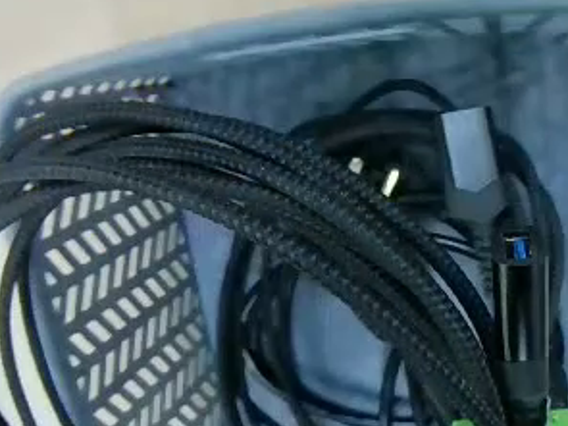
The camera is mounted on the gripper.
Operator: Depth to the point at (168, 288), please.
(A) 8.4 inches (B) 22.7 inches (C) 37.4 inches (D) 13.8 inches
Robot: D
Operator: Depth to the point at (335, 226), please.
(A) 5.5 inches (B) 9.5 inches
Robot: A
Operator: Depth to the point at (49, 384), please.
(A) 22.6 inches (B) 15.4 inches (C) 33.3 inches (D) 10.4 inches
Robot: D
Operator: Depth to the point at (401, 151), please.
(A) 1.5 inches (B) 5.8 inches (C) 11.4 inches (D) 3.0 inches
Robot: C
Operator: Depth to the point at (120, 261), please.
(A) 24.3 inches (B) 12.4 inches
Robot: B
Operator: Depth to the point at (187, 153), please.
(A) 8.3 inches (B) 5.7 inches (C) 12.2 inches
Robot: B
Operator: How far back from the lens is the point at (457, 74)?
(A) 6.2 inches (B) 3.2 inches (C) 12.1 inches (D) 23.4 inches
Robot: C
